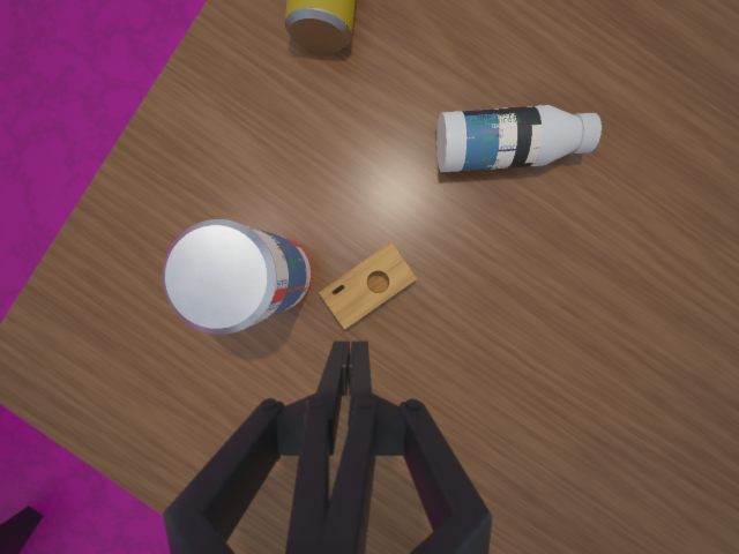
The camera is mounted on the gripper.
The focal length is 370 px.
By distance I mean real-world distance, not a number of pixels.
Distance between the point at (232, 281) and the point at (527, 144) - 0.232 metres
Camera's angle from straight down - 2°
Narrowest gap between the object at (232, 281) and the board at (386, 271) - 0.011 metres
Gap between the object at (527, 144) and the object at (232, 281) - 0.133 metres
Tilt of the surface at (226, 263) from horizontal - 0°
